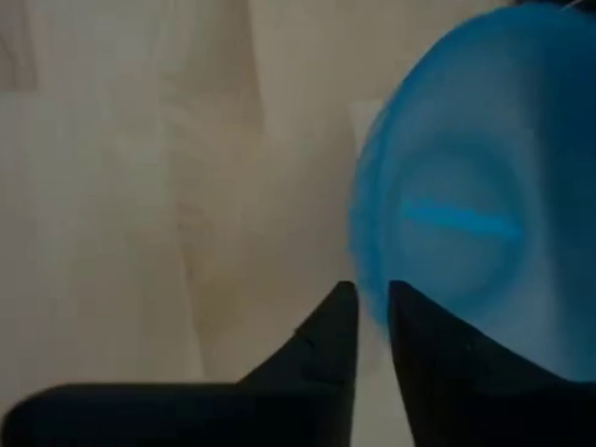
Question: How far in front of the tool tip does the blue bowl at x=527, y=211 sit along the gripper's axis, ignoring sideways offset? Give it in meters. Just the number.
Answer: 0.069

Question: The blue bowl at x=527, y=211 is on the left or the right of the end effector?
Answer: right

